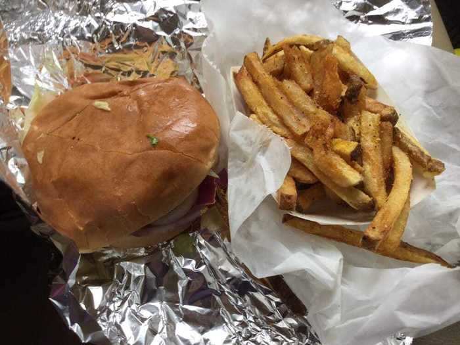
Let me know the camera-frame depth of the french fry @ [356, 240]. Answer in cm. 34.4 cm
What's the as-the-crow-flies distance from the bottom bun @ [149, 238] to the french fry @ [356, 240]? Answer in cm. 12.7 cm
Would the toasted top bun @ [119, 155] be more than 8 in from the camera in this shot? yes
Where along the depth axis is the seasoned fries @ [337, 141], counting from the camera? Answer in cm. 34.1 cm
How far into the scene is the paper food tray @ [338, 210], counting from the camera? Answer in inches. 14.4 in
